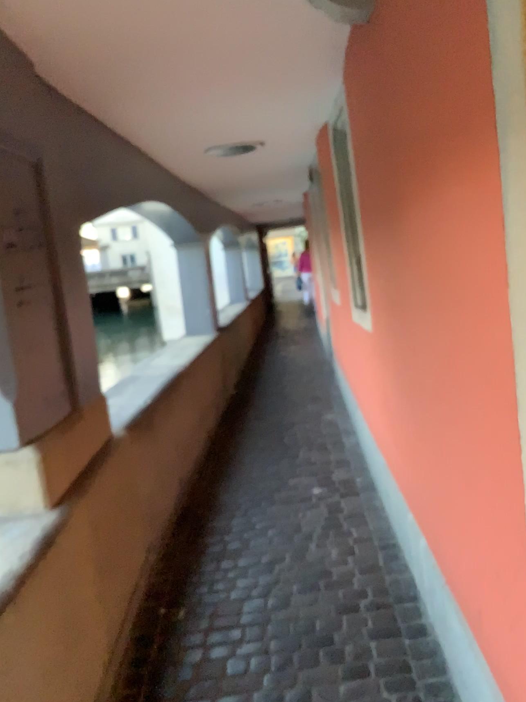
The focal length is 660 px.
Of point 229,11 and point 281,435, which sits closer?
point 229,11

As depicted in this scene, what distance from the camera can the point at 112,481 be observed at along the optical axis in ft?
8.45

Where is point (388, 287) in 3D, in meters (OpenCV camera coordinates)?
(0.44, -0.22, 2.32)

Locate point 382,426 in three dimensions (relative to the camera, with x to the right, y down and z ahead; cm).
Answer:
(55, 34, 302)

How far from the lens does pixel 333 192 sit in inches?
157

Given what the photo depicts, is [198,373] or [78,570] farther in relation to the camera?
[198,373]

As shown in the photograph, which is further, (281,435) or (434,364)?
(281,435)

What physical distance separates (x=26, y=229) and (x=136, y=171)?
1.67 meters

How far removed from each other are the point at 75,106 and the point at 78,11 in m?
0.89

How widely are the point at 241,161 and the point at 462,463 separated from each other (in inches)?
138

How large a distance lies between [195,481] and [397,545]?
1.68m

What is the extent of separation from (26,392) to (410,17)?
1.49 m

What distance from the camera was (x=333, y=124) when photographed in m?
3.61

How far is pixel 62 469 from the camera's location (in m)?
2.20

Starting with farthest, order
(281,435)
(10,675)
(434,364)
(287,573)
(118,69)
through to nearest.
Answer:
(281,435)
(287,573)
(118,69)
(434,364)
(10,675)

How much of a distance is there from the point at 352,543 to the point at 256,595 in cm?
55

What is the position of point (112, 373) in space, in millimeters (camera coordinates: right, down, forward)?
(-872, 132, 3842)

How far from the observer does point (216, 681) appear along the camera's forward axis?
2.16m

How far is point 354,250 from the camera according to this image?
367 cm

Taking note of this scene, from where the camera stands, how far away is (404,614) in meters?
2.38

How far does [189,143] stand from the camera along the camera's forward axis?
3.82m

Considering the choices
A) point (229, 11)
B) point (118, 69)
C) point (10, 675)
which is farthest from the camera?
point (118, 69)

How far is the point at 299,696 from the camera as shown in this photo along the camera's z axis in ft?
6.65
